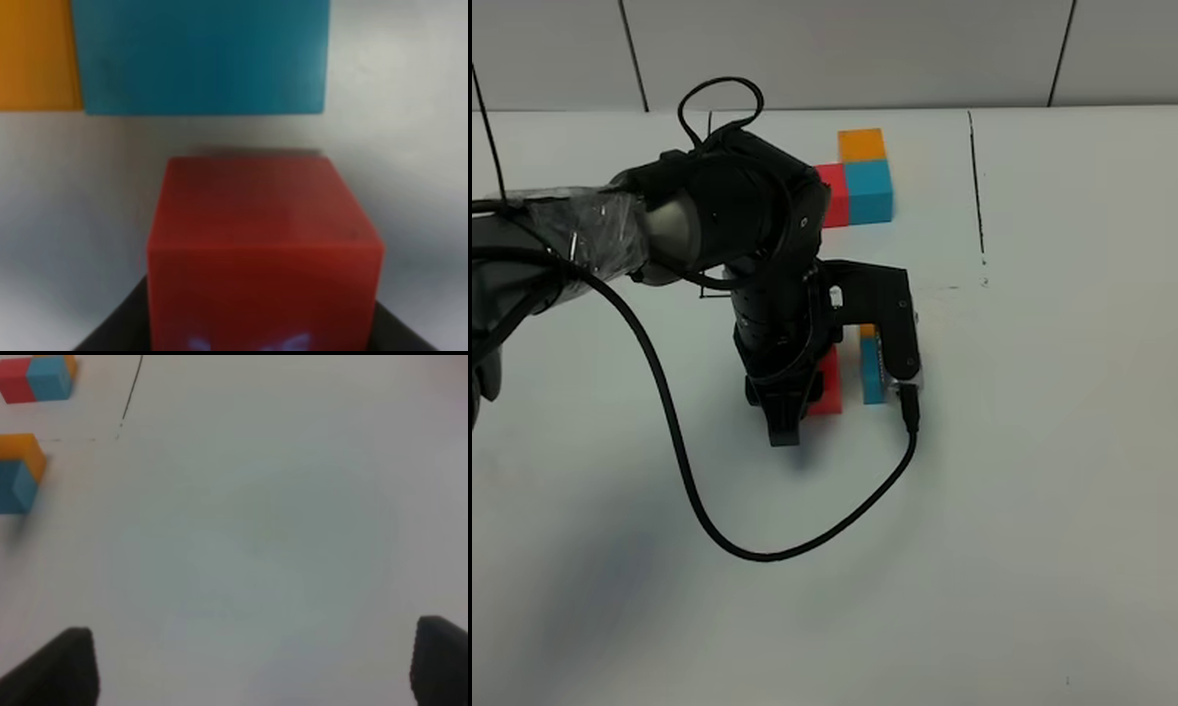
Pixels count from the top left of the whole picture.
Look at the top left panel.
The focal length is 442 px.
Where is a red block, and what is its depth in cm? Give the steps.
Position in the image: (262, 249)
Edge pixels: (148, 253), (382, 253)
Apparent span = 382 - 148 = 234 px
Physical span ≈ 4.1 cm
Depth = focal length * physical span / apparent span = 442 * 4.1 / 234 = 7.7 cm
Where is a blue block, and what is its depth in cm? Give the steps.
Position in the image: (205, 56)
Edge pixels: (77, 57), (326, 57)
Apparent span = 326 - 77 = 249 px
Physical span ≈ 4.1 cm
Depth = focal length * physical span / apparent span = 442 * 4.1 / 249 = 7.3 cm
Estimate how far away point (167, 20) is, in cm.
7.2
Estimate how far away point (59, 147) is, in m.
0.116
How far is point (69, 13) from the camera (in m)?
0.072
